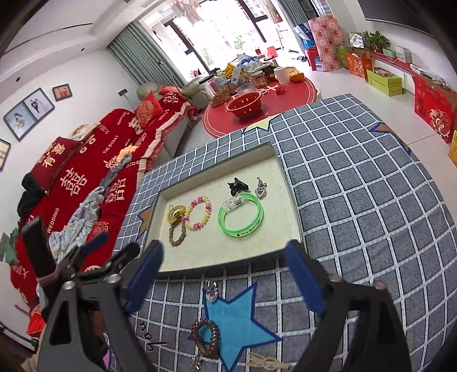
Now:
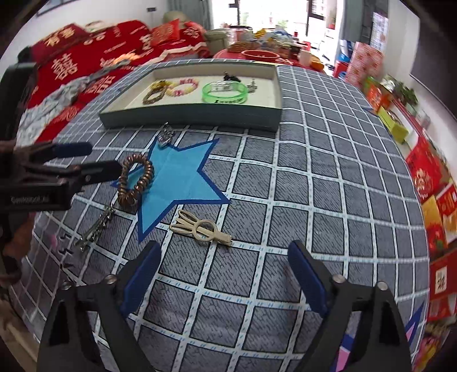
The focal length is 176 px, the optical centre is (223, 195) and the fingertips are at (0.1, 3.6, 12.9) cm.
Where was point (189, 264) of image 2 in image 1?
out of view
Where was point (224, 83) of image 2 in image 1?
[234, 199]
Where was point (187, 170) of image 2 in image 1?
[243, 321]
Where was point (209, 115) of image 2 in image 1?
[240, 263]
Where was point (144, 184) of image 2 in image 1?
[216, 341]
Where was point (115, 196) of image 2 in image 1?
[196, 347]
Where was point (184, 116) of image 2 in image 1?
[218, 268]
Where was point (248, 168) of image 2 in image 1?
[289, 307]
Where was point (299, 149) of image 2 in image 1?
[329, 265]
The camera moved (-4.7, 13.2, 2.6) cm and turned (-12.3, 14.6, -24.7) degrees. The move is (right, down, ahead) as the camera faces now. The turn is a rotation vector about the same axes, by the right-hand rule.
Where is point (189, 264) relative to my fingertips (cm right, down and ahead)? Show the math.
Same point in image 1: out of view, so can't triangulate
Estimated depth ≈ 12.9 cm
Right of the camera ≈ -2.6 cm
Down from the camera ≈ 5.4 cm
From the fingertips = (right, down, depth) − fingertips = (-2.6, 5.4, 12.9) − (0.1, 3.6, 12.9) = (-2.7, 1.8, 0.0) cm
Would closing now pinch that exact spot? maybe
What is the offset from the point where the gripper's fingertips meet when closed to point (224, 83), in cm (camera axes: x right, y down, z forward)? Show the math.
Same point in image 1: (234, 199)
Lens distortion: too large to triangulate
Estimated depth ≈ 26.4 cm
Right of the camera ≈ 0.2 cm
Down from the camera ≈ -19.5 cm
From the fingertips = (right, down, depth) − fingertips = (0.2, -19.5, 26.4) − (0.1, 3.6, 12.9) = (0.1, -23.1, 13.5) cm
Would closing now pinch that exact spot? no
